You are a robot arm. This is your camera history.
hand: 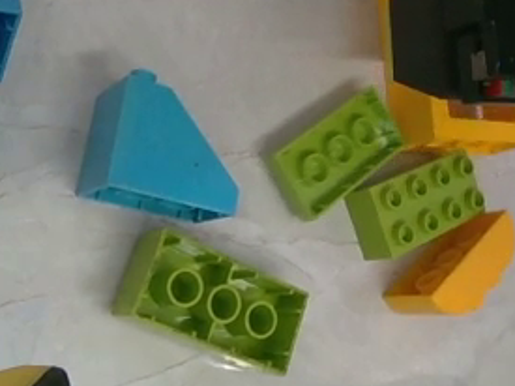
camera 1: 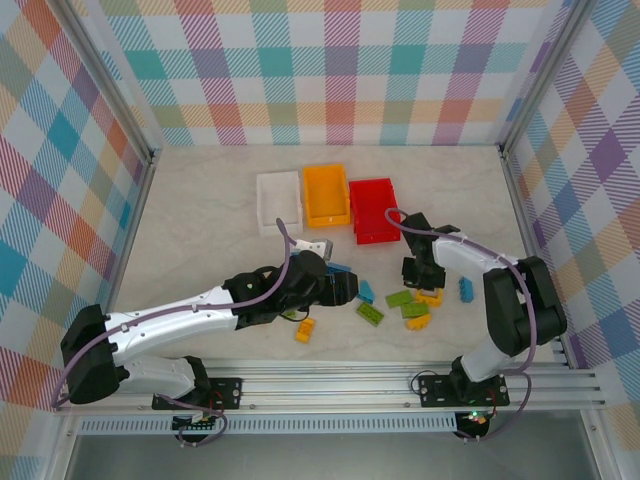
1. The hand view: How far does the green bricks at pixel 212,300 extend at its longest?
6.7 centimetres
